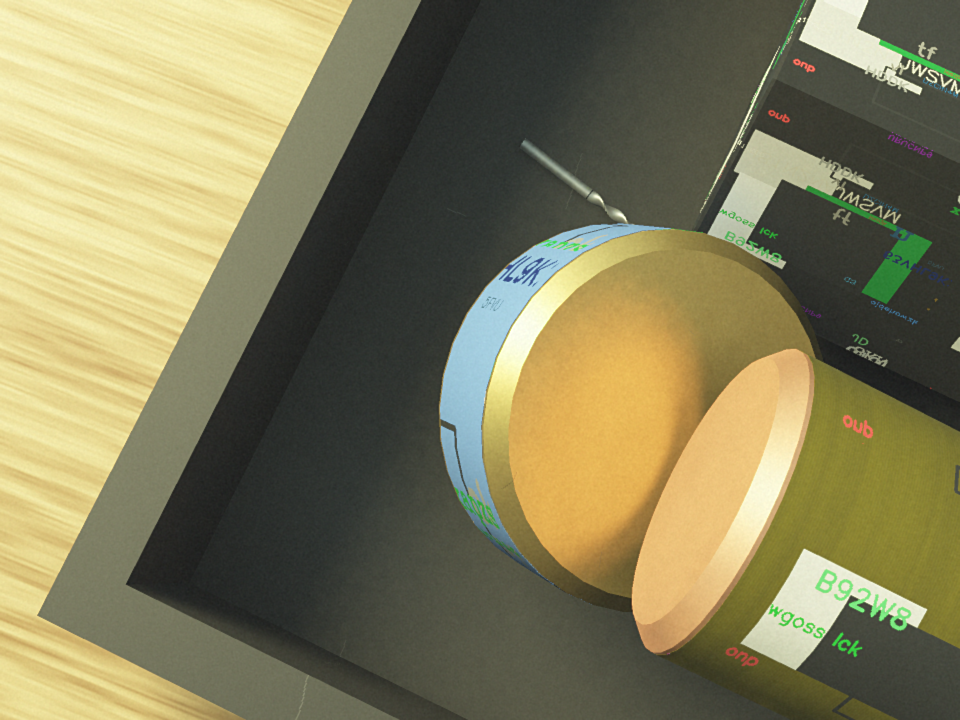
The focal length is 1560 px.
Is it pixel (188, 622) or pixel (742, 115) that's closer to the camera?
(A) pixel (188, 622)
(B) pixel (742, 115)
A
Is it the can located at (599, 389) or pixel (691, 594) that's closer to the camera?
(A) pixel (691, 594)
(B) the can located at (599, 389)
A
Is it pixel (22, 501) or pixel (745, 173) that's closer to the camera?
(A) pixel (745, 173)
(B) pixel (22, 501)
A
